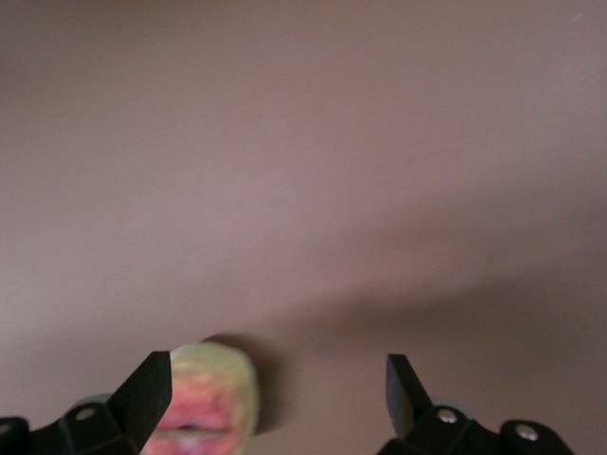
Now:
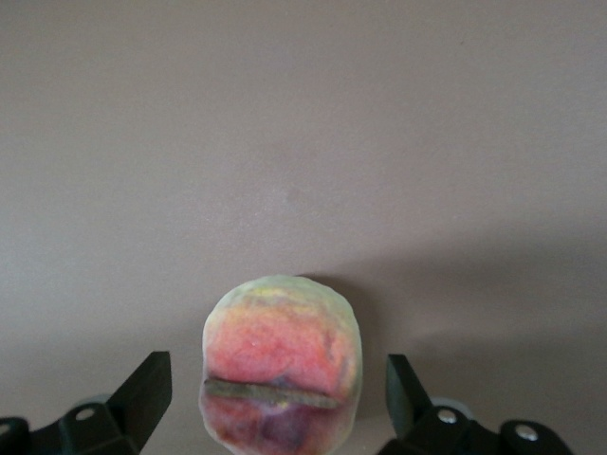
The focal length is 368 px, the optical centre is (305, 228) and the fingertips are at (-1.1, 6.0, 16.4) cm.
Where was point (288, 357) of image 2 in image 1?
[193, 410]
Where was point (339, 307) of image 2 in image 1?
[232, 368]
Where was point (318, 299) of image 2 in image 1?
[214, 365]
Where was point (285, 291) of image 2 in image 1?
[192, 362]
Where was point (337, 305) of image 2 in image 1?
[230, 367]
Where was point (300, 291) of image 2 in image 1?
[202, 361]
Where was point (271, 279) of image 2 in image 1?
[185, 350]
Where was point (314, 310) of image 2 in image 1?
[210, 375]
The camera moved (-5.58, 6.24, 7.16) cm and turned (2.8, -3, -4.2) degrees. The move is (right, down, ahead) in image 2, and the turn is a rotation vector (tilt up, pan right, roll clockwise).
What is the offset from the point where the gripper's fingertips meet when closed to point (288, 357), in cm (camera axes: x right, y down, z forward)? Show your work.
In image 1: (193, 410)
Lens distortion: small
With the camera's turn undone = (193, 410) rotated by (-2.8, 3, 4.2) degrees = (197, 422)
Parallax in x = 197 - 288 = -91 px
Pixels from centre = 197 - 305 = -108 px
Depth = (focal length · move right - pixels from centre · move ahead) / parallax = (368 · (-5.58) - (-108) · 7.16) / (-91) = (-2053.44 - (-773.28)) / (-91) = -1280.16 / (-91) = 14.1 cm
Right of the camera = (x - centre x) · depth / focal length = (288 - 305) · 14.1 / 368 = -0.7 cm
Down from the camera = (y - centre y) · depth / focal length = (357 - 228) · 14.1 / 368 = 4.9 cm
From the fingertips = (right, down, depth) - fingertips = (-0.7, 4.9, 14.1) - (-1.1, 6.0, 16.4) = (0.4, -1.1, -2.3) cm
Is that point where the fingertips would close? maybe
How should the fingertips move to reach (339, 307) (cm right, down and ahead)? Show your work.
In image 1: (232, 368)
Lens distortion: small
With the camera's turn undone = (232, 368) rotated by (-2.8, 3, 4.2) degrees = (240, 382)
Parallax in x = 240 - 339 = -99 px
Pixels from centre = 240 - 305 = -65 px
Depth = (focal length · move right - pixels from centre · move ahead) / parallax = (368 · (-5.58) - (-65) · 7.16) / (-99) = (-2053.44 - (-465.4)) / (-99) = -1588.04 / (-99) = 16.0 cm
Right of the camera = (x - centre x) · depth / focal length = (339 - 305) · 16.0 / 368 = 1.5 cm
Down from the camera = (y - centre y) · depth / focal length = (307 - 228) · 16.0 / 368 = 3.4 cm
From the fingertips = (right, down, depth) - fingertips = (1.5, 3.4, 16.0) - (-1.1, 6.0, 16.4) = (2.6, -2.6, -0.4) cm
Is that point where the fingertips would close? no
